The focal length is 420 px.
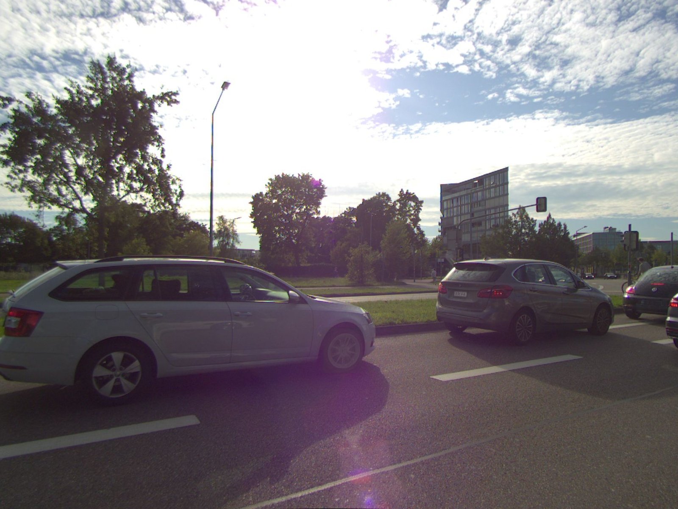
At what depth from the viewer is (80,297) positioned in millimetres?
4029

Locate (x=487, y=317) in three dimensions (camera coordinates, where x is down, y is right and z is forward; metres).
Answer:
(1.09, 2.66, 7.46)

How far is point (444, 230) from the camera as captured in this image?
3533cm

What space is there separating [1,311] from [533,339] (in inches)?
314

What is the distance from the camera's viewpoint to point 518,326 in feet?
25.3

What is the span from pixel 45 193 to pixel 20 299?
21.3 meters

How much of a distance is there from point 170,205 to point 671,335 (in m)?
19.7

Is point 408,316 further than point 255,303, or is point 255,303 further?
point 408,316

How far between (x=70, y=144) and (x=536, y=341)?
1924cm

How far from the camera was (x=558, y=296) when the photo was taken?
827cm

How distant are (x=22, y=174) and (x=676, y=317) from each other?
2440cm

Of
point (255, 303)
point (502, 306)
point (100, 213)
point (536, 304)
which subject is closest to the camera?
point (255, 303)

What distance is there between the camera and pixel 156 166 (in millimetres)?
19579

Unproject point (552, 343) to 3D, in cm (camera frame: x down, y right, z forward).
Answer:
(158, 394, 772)

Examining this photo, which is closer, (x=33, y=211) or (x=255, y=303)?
(x=255, y=303)

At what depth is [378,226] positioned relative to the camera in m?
80.1

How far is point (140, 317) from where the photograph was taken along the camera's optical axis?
4.28 meters

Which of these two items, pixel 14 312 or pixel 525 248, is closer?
pixel 14 312

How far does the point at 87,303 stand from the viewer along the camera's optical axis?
13.5ft

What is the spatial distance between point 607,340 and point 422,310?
152 inches

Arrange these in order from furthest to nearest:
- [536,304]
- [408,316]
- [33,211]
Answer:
[33,211], [408,316], [536,304]

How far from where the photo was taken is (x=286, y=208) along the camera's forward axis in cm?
7776

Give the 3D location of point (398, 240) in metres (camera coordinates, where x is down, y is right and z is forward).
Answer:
(-1.43, 6.29, 44.12)
